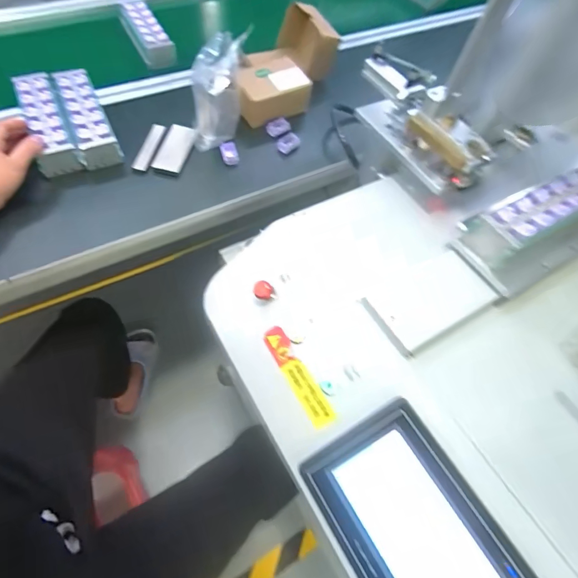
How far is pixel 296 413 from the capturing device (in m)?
0.473

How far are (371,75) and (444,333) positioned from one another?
0.394 metres

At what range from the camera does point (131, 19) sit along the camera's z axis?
2.374 feet

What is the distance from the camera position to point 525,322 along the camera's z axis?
1.546 feet

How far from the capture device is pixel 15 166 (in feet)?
1.564

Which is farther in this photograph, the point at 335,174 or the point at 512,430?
the point at 335,174

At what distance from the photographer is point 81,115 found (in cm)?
55.3

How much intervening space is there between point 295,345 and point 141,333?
2.737 feet

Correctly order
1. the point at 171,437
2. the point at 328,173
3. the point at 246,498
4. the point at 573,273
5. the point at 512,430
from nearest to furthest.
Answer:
the point at 512,430 < the point at 573,273 < the point at 246,498 < the point at 328,173 < the point at 171,437

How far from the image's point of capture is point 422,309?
0.463 meters

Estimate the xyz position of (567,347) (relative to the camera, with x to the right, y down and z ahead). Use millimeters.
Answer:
(316, 66, 465)

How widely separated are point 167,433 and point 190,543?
64.5cm

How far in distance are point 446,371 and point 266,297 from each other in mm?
225

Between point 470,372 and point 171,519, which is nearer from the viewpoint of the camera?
point 470,372

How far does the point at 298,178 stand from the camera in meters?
0.632

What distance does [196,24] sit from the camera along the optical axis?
0.950 meters

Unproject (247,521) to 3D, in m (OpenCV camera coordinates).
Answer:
(-0.062, 0.340, 0.581)

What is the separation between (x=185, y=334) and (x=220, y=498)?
674 mm

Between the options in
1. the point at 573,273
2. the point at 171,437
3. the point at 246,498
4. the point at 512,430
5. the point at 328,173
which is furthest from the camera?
the point at 171,437

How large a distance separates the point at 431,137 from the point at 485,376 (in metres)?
0.297

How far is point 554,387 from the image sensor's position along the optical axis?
43.7 centimetres

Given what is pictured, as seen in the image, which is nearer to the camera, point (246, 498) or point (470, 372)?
point (470, 372)

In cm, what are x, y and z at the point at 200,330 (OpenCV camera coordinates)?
(-28.3, 12.7, 120.2)
